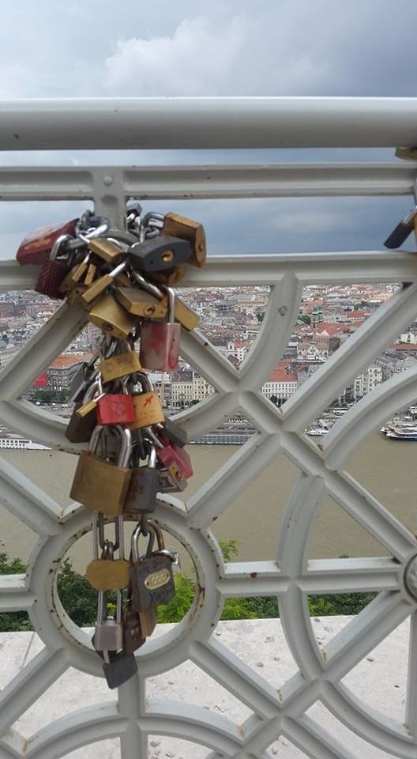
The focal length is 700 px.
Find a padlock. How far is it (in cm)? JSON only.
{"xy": [103, 475], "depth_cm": 61.6}
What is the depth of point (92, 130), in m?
0.606
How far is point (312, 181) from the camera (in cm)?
66.4
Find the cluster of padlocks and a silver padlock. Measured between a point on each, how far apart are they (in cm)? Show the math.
Cluster of padlocks: at (124, 403), depth ≈ 61.4 cm
Silver padlock: at (161, 341), depth ≈ 61.8 cm
Offset across the image ≈ 6.4 cm
Depth offset = 61.8 − 61.4 = 0.4 cm
Straight-line distance = √(offset across the image² + depth offset²) = √(6.4² + 0.4²) = 6.4 cm
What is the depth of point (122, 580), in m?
0.642
